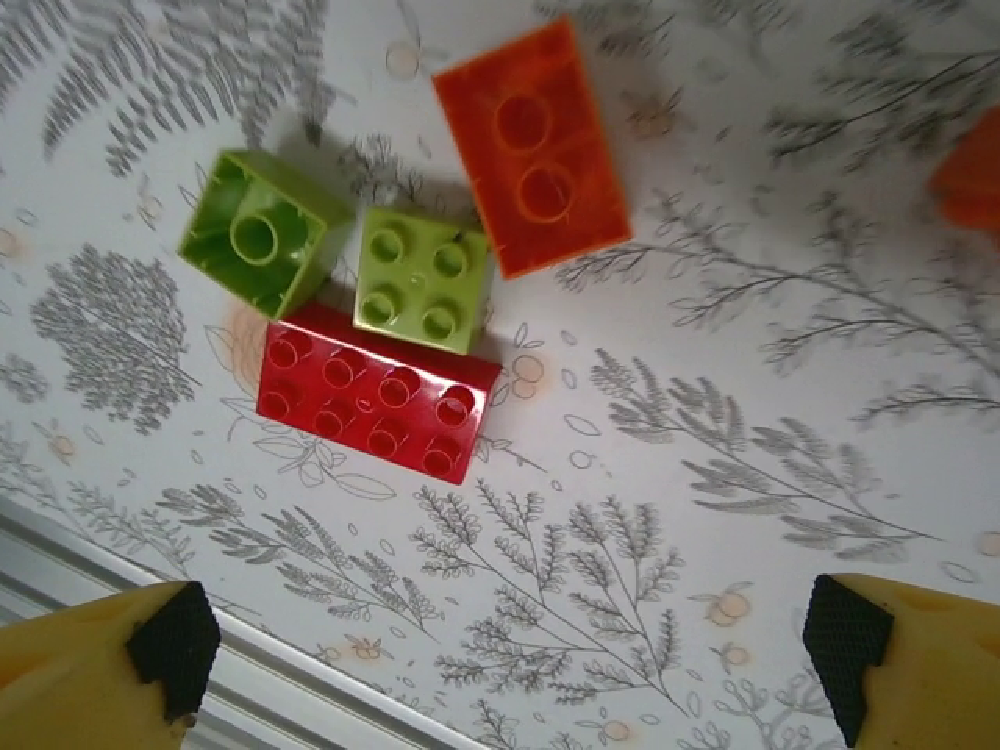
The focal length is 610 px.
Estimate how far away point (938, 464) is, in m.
0.165
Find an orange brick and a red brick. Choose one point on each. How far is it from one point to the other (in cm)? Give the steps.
Orange brick: at (532, 144), depth ~ 13.5 cm
Red brick: at (378, 392), depth ~ 16.2 cm
Difference in the image plane ~ 6.8 cm
Depth difference = 16.2 - 13.5 = 2.7 cm
Distance = sqrt(difference in the image plane**2 + depth difference**2) = sqrt(6.8**2 + 2.7**2) = 7.3 cm
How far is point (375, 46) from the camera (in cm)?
15.3
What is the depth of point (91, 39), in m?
0.165
